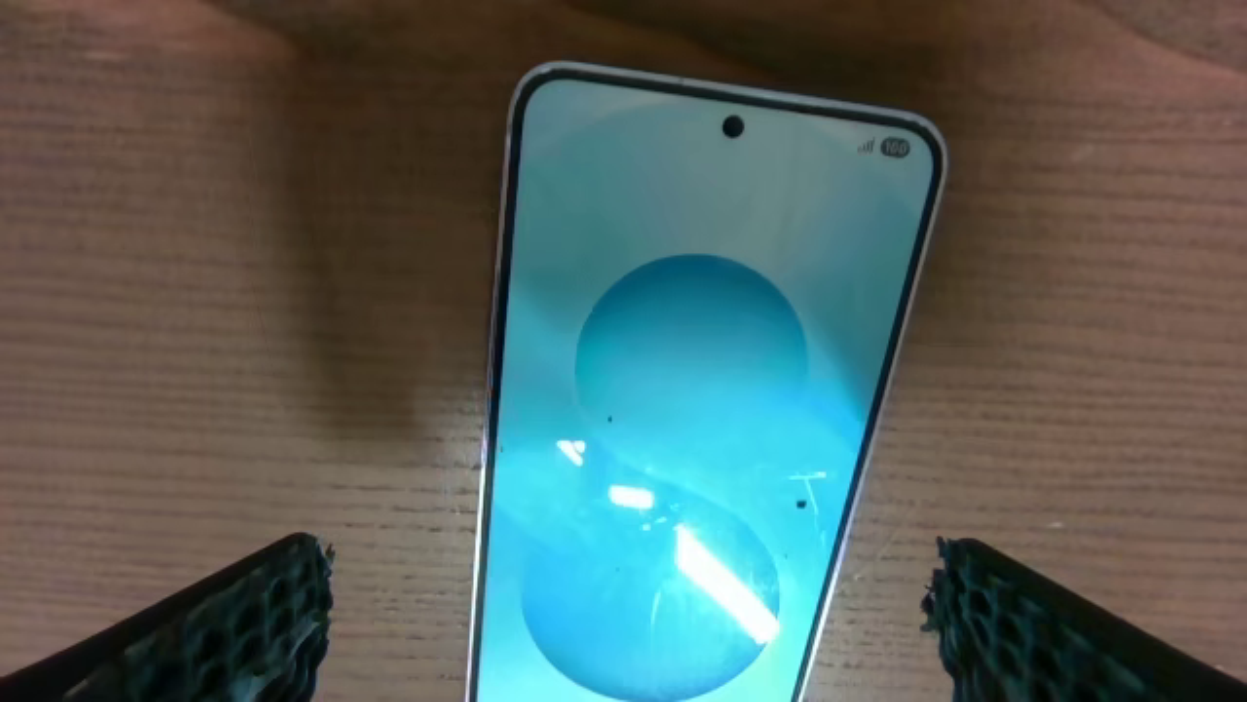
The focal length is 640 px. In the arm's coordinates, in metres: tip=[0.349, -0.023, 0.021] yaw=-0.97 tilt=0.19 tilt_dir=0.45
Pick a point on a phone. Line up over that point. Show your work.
Phone: at (721, 205)
Spot straight below the gripper: (620, 503)
Offset right in the picture ≈ 0.017 m
Offset up in the picture ≈ 0.053 m
Picture right, in the arm's axes = (cos(yaw), sin(yaw)) = (cos(-0.97), sin(-0.97)) = (0.565, -0.825)
Picture up, in the arm's axes = (-sin(yaw), cos(yaw)) = (0.825, 0.565)
Move = offset right · picture right + offset up · picture up = 0.017 · (0.565, -0.825) + 0.053 · (0.825, 0.565) = (0.053, 0.016) m
Goal = tip + move = (0.349, -0.023) + (0.053, 0.016) = (0.402, -0.007) m
Length of the move = √(0.053² + 0.016²) = 0.055 m
Lined up already (within 0.02 m)? 0.055 ≥ 0.02, so no
